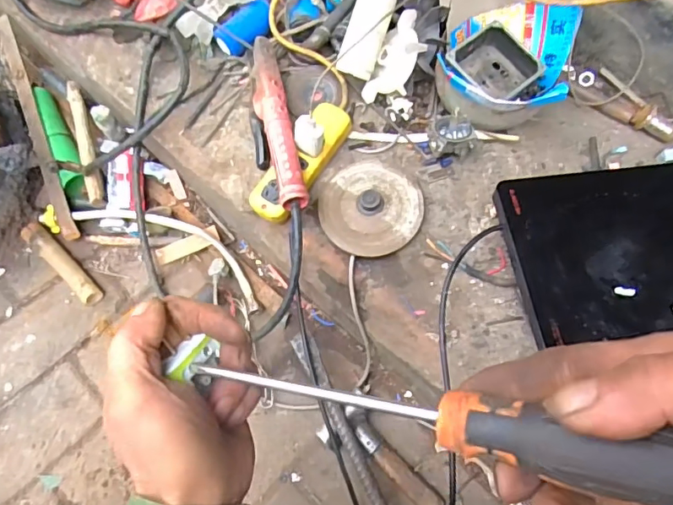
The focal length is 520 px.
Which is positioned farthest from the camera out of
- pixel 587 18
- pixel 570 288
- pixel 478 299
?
pixel 587 18

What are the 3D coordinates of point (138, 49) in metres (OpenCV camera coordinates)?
(-0.328, -0.338, 0.881)

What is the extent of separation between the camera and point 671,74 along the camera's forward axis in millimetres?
721

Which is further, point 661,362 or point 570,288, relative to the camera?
point 570,288

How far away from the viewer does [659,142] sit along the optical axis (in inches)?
29.75

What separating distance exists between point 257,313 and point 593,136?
0.59 m

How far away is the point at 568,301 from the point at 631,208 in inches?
6.31

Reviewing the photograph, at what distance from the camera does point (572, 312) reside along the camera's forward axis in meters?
0.58

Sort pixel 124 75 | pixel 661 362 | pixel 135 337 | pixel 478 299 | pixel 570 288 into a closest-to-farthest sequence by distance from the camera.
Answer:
pixel 661 362
pixel 135 337
pixel 570 288
pixel 478 299
pixel 124 75

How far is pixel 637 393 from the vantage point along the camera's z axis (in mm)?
156

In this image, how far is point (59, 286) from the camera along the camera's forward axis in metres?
0.91

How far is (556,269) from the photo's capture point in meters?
0.60

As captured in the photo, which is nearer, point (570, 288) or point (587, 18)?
point (570, 288)

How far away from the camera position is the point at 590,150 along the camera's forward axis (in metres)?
0.76

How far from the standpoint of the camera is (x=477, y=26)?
769mm

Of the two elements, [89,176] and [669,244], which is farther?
[89,176]

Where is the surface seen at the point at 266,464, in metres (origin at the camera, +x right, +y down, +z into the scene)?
(-0.101, 0.310, 0.763)

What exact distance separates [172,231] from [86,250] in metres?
0.15

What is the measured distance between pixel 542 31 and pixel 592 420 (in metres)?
0.73

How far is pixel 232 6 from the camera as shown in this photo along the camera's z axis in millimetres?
837

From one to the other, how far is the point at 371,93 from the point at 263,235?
276 mm

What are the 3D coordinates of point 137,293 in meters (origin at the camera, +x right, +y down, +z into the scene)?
(-0.334, 0.069, 0.892)

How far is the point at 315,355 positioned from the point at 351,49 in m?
0.45
